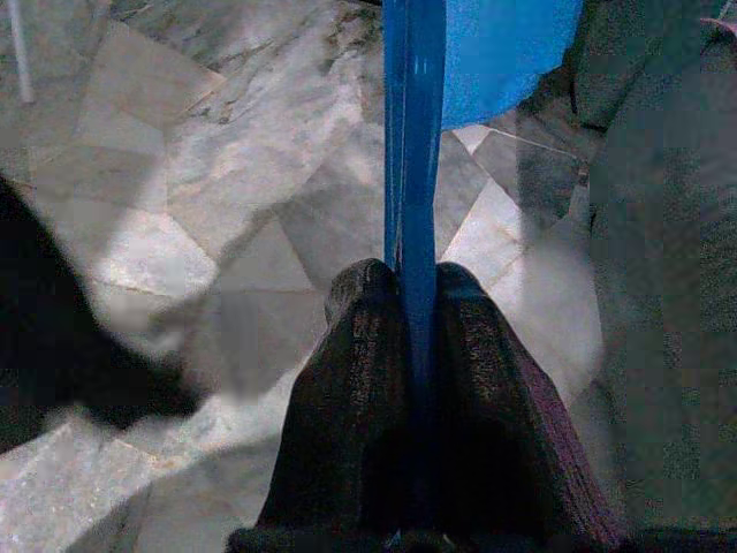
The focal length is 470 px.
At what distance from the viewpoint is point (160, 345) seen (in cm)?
72.6

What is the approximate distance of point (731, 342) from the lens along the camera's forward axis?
483 mm

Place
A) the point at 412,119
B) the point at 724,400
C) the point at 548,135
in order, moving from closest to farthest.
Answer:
the point at 412,119 → the point at 724,400 → the point at 548,135

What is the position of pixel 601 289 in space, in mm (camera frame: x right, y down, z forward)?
(419, 32, 834)

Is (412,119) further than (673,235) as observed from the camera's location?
No

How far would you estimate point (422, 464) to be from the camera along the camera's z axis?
66mm

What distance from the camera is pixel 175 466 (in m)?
0.65

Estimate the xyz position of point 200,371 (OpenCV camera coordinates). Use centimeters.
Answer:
(-25.5, 15.2, 71.5)

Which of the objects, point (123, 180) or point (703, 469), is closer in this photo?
point (703, 469)

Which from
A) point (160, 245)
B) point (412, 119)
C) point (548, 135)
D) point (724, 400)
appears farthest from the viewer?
point (548, 135)

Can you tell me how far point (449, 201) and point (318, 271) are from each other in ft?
1.01

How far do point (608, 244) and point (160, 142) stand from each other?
0.86 m

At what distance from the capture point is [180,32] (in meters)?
1.08

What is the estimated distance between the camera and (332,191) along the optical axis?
90.8 centimetres

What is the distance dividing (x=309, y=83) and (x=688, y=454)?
959 mm

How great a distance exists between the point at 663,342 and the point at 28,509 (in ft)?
2.79

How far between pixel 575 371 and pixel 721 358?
0.31 metres

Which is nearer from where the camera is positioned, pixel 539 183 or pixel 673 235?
pixel 673 235

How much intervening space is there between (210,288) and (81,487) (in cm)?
32.7

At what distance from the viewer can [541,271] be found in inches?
34.80

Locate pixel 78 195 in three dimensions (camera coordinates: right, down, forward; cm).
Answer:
(-51.9, -13.8, 83.7)

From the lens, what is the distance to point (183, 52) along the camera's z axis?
1046mm

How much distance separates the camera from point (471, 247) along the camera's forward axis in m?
0.89
